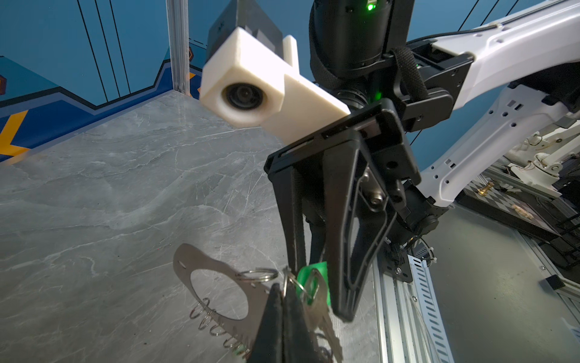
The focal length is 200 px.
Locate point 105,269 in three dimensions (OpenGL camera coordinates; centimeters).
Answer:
(-25.6, -12.5, -29.5)

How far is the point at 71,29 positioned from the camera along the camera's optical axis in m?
0.418

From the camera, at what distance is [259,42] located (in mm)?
86

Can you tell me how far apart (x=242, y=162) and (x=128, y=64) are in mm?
408

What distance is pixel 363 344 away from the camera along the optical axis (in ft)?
1.050

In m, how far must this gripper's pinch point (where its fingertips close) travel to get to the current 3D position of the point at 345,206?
0.051

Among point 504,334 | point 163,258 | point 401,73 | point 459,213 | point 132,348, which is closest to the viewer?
point 401,73

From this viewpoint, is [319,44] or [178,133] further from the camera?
[178,133]

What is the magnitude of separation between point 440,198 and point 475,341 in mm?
254

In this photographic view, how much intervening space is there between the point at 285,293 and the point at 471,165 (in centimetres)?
39.8

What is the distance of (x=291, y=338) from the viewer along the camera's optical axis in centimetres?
6.3

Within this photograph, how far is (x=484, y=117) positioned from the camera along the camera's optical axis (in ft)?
1.060

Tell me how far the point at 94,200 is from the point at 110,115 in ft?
0.969

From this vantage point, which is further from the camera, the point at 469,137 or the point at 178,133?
the point at 178,133

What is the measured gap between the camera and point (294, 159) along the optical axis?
0.143 meters

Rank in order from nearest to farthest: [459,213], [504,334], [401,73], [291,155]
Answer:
1. [291,155]
2. [401,73]
3. [504,334]
4. [459,213]

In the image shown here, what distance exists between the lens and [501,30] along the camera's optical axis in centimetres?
21.0

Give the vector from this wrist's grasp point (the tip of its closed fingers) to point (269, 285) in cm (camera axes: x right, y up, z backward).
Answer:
(-2.1, -11.9, -24.9)

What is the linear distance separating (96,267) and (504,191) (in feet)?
3.997

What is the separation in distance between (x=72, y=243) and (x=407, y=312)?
22.43 inches

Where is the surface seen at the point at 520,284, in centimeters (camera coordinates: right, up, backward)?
(59.2, -24.8, -50.5)

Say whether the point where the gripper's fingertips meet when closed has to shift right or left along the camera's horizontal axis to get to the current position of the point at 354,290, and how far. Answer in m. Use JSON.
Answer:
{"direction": "right", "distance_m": 0.039}

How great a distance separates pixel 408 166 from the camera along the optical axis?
13.5cm

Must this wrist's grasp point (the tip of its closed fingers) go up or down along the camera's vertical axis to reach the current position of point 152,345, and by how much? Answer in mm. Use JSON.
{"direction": "down", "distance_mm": 145}

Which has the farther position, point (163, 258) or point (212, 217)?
point (212, 217)

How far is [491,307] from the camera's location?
1.423 feet

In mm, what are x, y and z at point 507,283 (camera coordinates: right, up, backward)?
(549, -241, -496)
